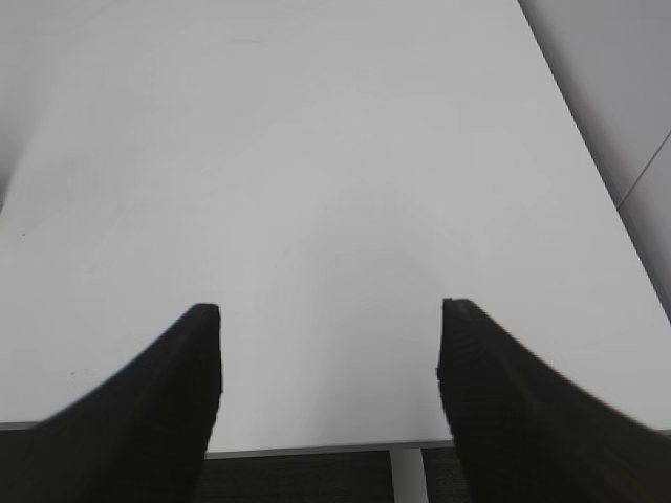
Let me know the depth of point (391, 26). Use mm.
Close to 585 mm.
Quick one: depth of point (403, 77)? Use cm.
Close to 53.4 cm.
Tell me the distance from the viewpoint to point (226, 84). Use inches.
20.7 in or so.
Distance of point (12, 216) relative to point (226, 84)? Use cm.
Close to 22.9 cm.
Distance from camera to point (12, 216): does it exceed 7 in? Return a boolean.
true
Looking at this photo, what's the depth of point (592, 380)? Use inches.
13.7 in, roughly.
